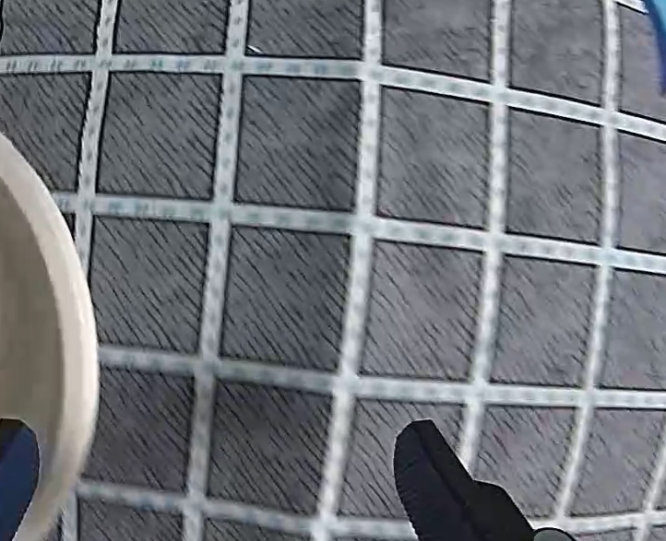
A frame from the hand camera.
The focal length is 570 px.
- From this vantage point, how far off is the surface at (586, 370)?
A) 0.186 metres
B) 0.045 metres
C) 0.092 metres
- A)
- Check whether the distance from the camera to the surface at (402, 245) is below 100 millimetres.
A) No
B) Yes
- A)
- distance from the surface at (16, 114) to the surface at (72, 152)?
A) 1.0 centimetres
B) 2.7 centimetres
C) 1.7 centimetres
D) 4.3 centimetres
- B)
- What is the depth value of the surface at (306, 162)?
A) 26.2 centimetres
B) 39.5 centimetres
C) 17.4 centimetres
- C)
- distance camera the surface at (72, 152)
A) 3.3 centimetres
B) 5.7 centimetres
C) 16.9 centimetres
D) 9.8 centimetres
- C)
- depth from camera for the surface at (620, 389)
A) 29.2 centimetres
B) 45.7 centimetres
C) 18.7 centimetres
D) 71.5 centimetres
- C)
